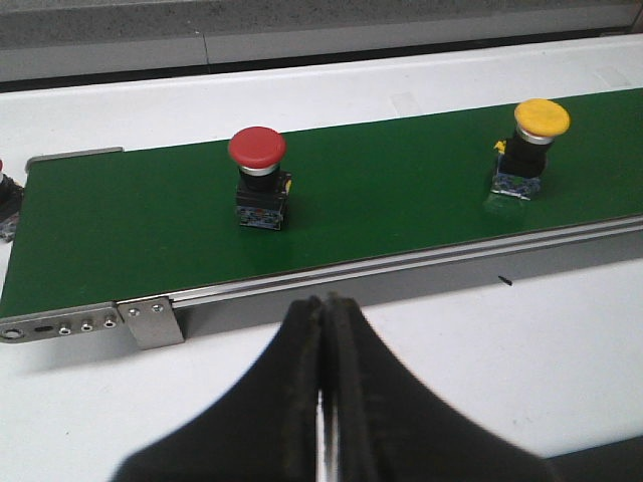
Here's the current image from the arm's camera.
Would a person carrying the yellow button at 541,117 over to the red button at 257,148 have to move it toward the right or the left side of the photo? left
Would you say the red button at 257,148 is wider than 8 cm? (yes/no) no
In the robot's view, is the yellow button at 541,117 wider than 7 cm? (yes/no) no
